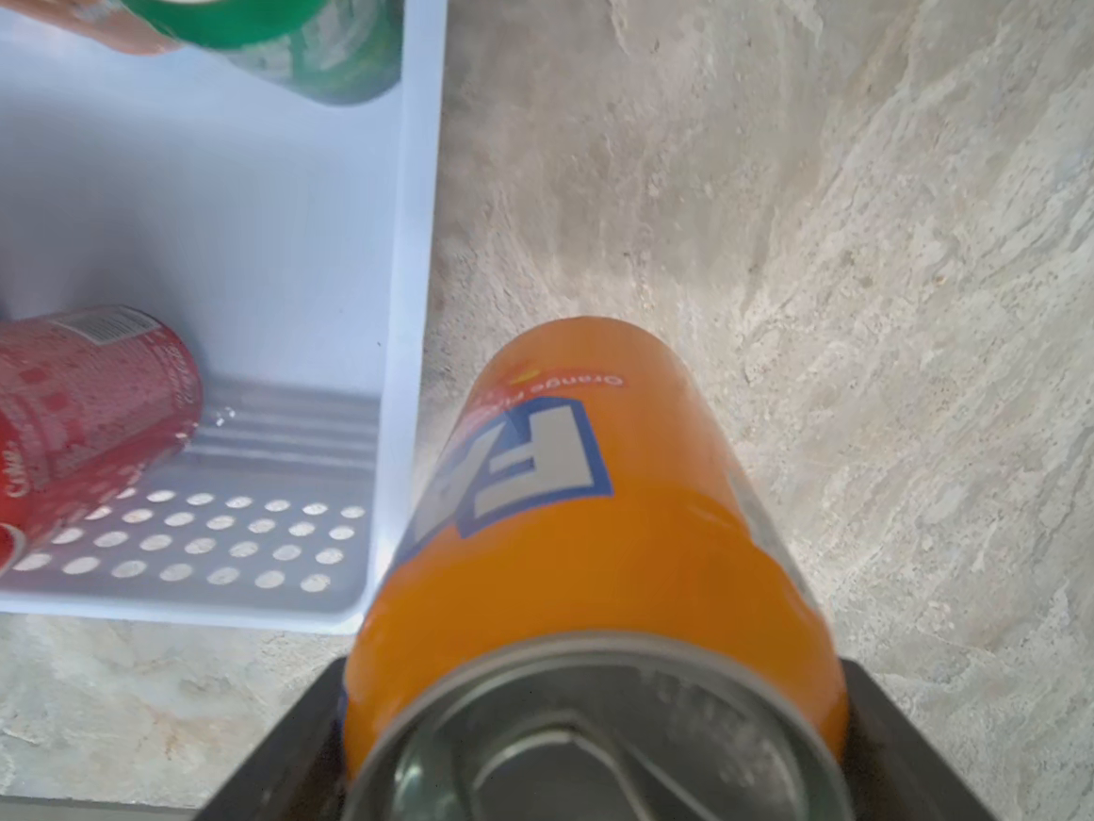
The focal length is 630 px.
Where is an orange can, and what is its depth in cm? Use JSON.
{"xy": [594, 661], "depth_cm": 7.3}
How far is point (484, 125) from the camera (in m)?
0.26
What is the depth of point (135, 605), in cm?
19.9
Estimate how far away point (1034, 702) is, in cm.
32.7
